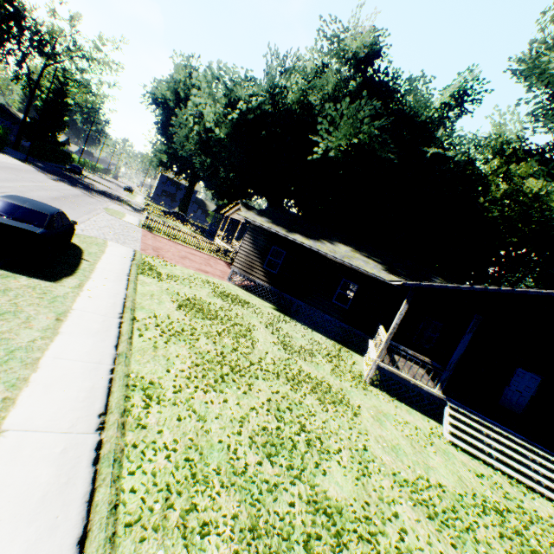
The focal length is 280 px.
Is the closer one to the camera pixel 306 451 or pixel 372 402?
pixel 306 451

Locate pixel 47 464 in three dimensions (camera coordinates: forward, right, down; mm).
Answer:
(3410, -2829, 2307)

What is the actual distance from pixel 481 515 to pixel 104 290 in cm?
1168

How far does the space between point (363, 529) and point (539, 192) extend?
28722mm

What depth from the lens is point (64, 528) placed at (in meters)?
2.91

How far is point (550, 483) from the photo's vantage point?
909 cm

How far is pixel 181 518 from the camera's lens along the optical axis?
358 centimetres

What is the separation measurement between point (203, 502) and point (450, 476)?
23.4ft

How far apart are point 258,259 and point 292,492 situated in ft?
48.4

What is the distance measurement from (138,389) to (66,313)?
2.99 metres

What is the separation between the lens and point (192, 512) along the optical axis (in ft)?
12.2

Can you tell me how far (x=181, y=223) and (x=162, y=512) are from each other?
46.0 m

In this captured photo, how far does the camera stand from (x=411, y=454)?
770 centimetres

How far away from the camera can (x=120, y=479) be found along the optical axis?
3693mm

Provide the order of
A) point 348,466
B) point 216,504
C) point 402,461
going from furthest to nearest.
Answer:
point 402,461 → point 348,466 → point 216,504

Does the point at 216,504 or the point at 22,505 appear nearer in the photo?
the point at 22,505

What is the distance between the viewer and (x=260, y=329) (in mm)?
12422

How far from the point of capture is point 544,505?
8266 mm

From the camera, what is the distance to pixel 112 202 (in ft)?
112

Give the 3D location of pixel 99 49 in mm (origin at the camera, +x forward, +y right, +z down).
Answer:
(40750, -26169, -33428)

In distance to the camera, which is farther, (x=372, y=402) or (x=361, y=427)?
(x=372, y=402)

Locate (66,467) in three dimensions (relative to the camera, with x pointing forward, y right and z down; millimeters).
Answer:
(3477, -2645, 2385)

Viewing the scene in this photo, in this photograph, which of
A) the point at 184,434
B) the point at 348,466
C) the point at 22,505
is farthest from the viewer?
the point at 348,466
